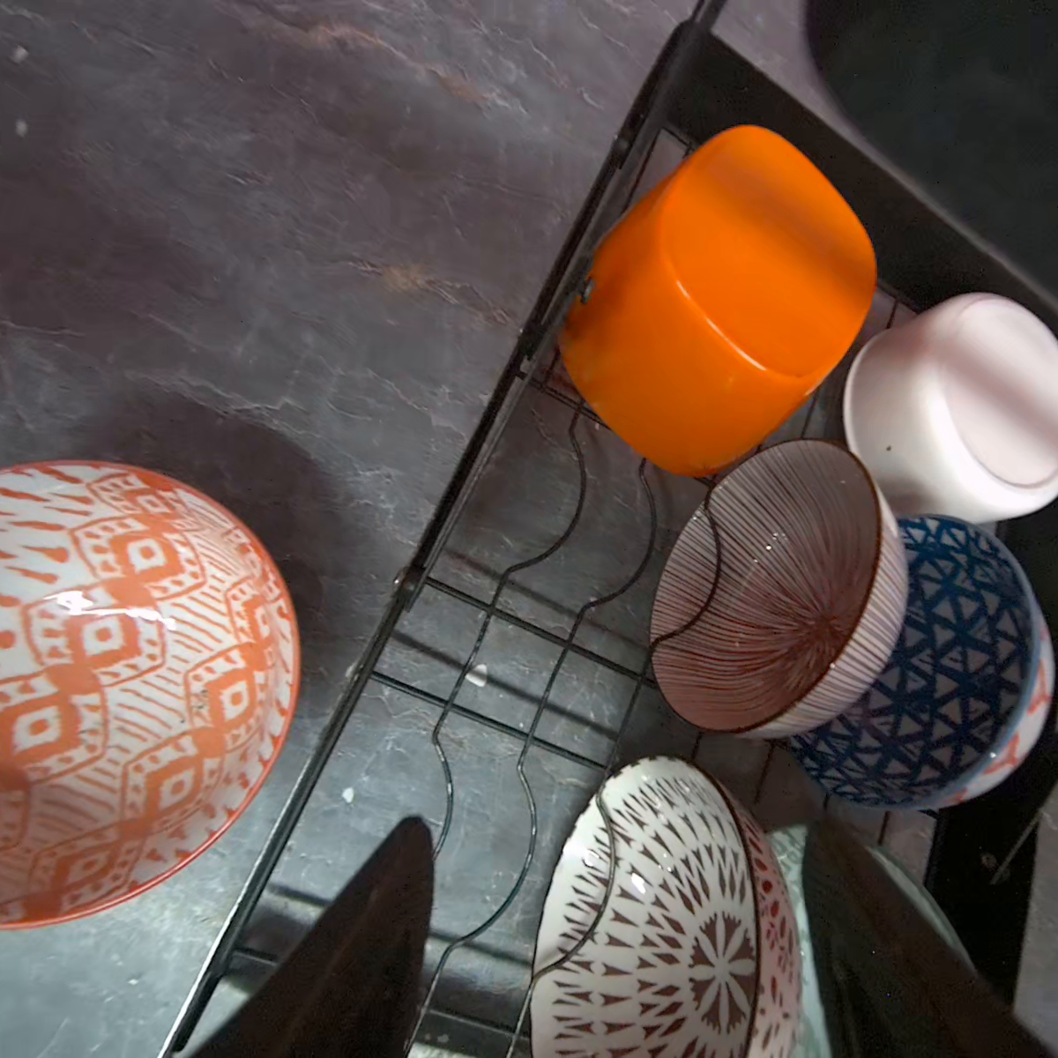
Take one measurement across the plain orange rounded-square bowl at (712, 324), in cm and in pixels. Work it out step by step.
Physical size ≈ 8.7 cm
Opposite edges: (627, 216), (813, 390)
Apparent size = √((813 − 627)² + (390 − 216)²) = 255 px
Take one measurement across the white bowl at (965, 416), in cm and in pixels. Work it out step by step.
Physical size ≈ 9.7 cm
Opposite edges: (916, 317), (1015, 516)
Apparent size = √((1015 − 916)² + (516 − 317)²) = 222 px
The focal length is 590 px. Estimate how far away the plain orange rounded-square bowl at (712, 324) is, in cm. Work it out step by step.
Depth = focal length × physical size / apparent size = 590 × 8.7 / 255 = 20.1 cm
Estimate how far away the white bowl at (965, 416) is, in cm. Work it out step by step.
Depth = focal length × physical size / apparent size = 590 × 9.7 / 222 = 25.8 cm
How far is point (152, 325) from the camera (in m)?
0.232
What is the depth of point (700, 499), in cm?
29.7
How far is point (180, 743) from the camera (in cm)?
20.2
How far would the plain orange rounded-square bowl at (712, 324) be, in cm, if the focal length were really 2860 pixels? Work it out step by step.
Depth = focal length × physical size / apparent size = 2860 × 8.7 / 255 = 97.6 cm
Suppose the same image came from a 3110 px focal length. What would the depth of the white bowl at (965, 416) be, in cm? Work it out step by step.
Depth = focal length × physical size / apparent size = 3110 × 9.7 / 222 = 135.9 cm
